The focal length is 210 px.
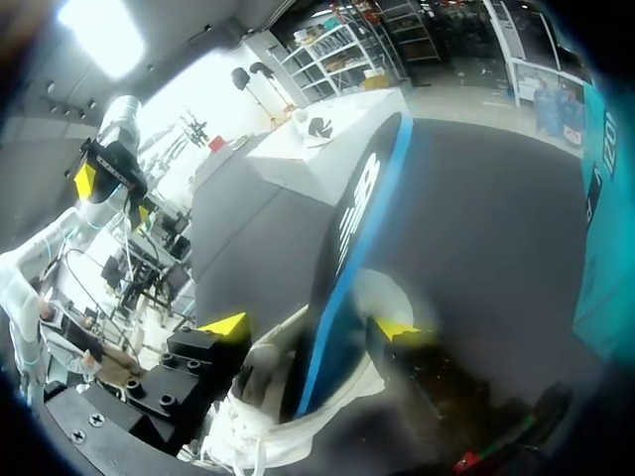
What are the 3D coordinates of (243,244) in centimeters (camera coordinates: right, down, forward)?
(-15.5, 1.0, 46.5)

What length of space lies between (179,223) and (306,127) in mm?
3070

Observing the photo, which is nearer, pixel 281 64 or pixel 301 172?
pixel 301 172

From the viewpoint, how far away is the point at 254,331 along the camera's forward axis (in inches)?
11.36

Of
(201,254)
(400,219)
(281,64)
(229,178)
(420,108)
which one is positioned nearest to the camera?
(400,219)

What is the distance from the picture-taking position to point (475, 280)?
0.16 m

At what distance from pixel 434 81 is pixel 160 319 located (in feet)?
18.21

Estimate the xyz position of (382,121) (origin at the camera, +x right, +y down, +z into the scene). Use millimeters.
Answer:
(137, -228, 339)

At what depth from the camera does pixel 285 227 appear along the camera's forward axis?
409 mm

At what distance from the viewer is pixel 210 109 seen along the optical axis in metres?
3.30

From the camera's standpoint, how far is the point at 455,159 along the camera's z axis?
26.5cm

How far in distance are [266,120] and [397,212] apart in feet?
15.46

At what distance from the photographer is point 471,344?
13.1 cm

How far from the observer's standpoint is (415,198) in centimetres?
27.1

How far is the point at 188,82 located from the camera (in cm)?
275.6

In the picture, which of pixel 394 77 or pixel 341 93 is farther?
pixel 341 93

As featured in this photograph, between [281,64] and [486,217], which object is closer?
[486,217]

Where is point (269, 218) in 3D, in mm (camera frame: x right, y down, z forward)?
(-94, -49, 466)

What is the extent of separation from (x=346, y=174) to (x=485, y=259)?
25.6cm

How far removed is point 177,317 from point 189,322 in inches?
15.93

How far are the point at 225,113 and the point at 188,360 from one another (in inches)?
184.50

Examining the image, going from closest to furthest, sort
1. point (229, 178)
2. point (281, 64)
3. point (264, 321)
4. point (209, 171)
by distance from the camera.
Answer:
point (264, 321)
point (229, 178)
point (209, 171)
point (281, 64)

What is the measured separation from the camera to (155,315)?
7.692ft
